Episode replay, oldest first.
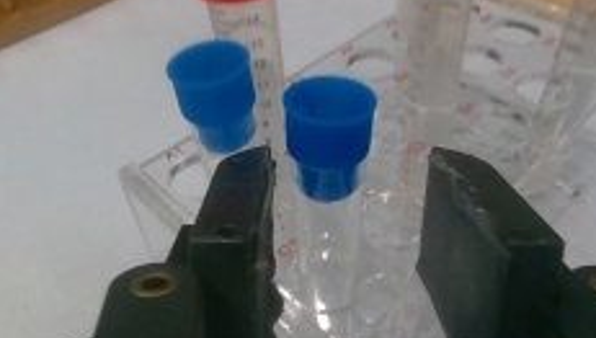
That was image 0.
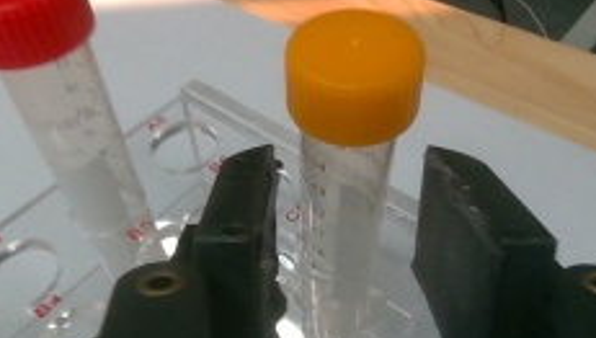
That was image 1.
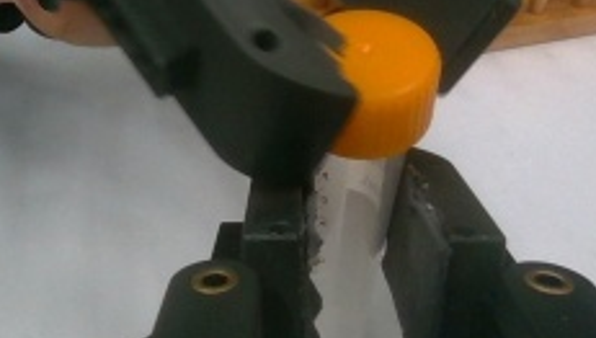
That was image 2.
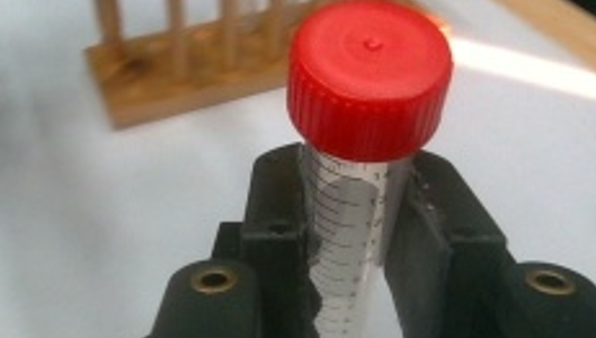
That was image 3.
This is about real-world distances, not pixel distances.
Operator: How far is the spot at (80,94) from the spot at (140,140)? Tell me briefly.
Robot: About 58 millimetres, straight-line.
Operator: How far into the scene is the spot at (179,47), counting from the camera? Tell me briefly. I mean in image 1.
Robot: Maybe 290 millimetres.
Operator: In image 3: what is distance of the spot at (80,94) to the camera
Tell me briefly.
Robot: I'd say 342 millimetres.
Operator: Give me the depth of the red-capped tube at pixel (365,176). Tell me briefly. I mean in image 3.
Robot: It's roughly 77 millimetres from the lens.
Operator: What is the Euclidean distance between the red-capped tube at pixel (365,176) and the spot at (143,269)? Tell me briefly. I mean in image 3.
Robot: That's roughly 204 millimetres.
